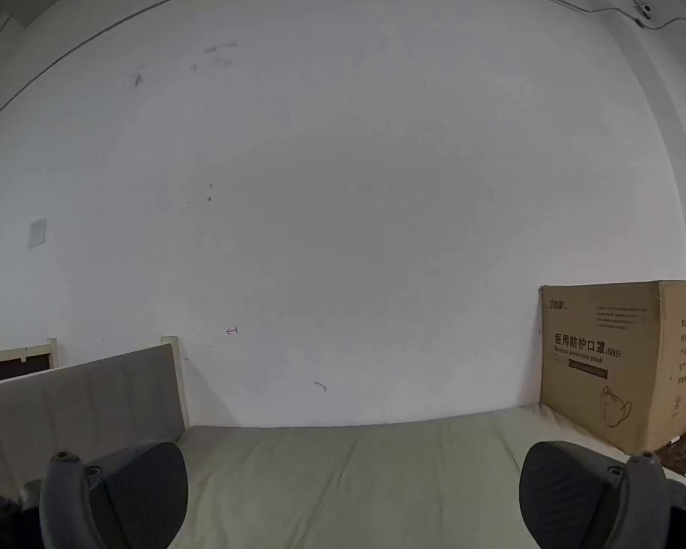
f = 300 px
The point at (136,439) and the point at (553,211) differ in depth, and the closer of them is the point at (136,439).
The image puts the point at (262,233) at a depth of 1.144 meters.
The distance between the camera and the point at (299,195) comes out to 1.153 meters.
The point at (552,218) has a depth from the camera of 1.110 meters.
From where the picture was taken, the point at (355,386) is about 1.081 meters away.
